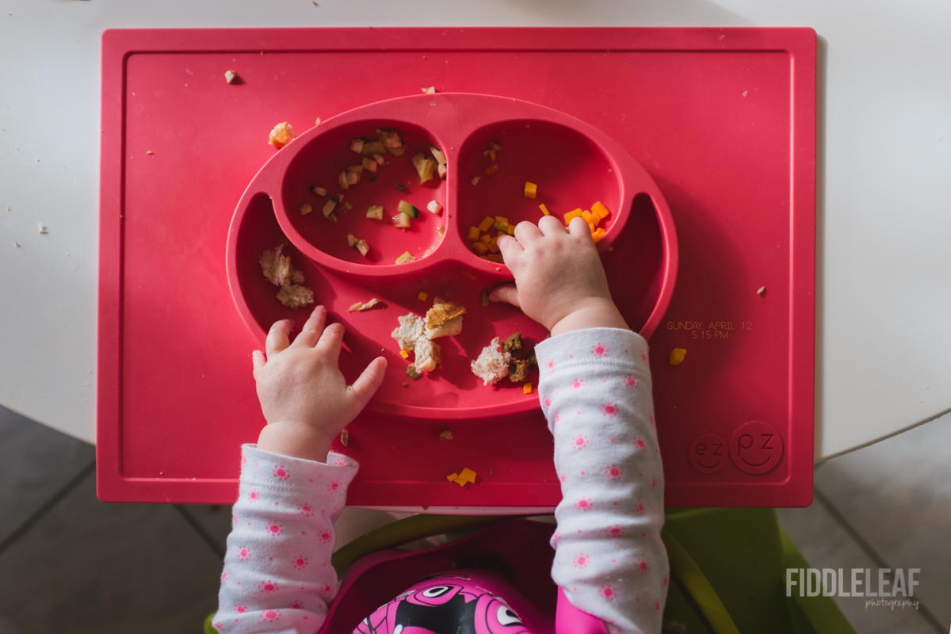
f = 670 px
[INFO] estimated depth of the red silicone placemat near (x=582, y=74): 14.1 in
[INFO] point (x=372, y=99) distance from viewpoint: 14.2 in
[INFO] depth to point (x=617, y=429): 12.5 in
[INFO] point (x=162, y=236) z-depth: 14.2 in
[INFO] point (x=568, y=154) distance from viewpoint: 14.4 in
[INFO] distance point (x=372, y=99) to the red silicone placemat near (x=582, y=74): 4.5 in
